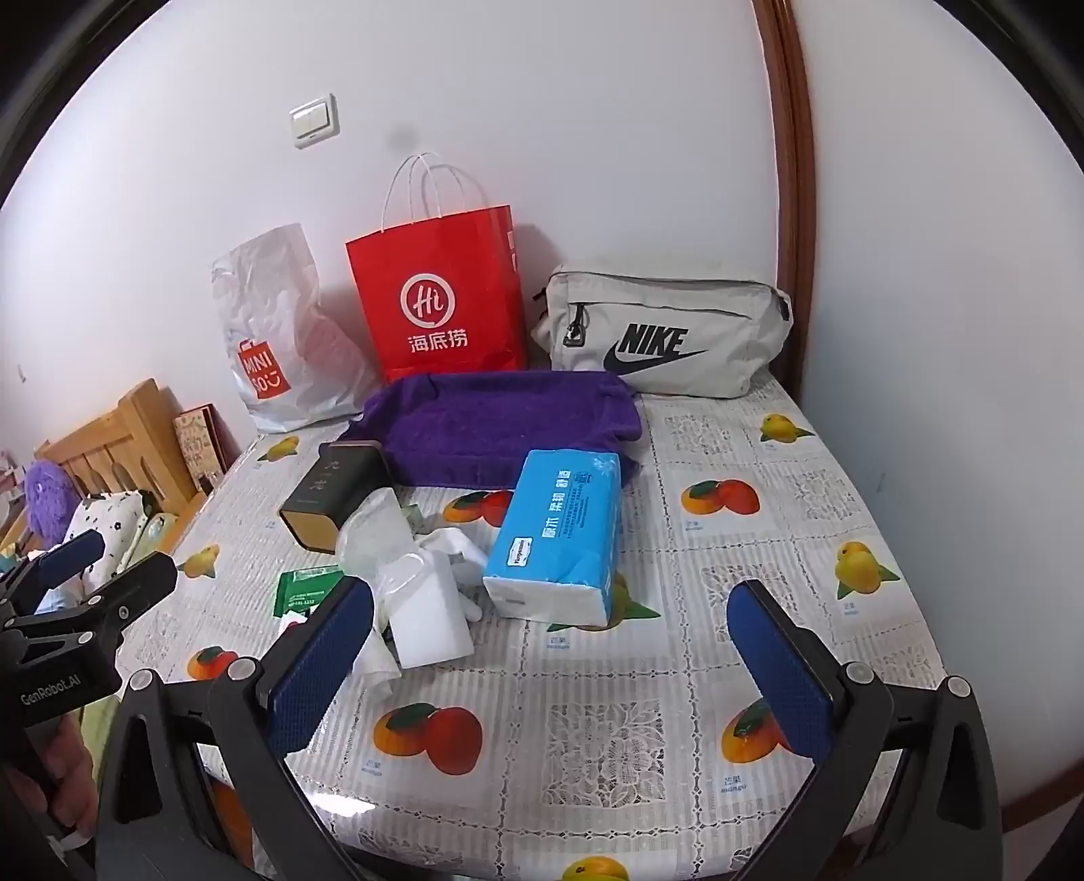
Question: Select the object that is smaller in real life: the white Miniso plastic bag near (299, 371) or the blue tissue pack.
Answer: the blue tissue pack

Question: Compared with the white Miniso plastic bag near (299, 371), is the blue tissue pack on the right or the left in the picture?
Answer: right

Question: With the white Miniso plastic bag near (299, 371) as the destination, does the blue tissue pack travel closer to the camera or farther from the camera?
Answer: farther

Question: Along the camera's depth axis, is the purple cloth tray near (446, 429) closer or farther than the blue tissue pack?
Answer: farther

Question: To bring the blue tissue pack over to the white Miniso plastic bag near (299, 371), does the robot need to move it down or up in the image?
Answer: up

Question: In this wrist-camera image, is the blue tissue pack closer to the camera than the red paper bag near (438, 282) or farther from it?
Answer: closer

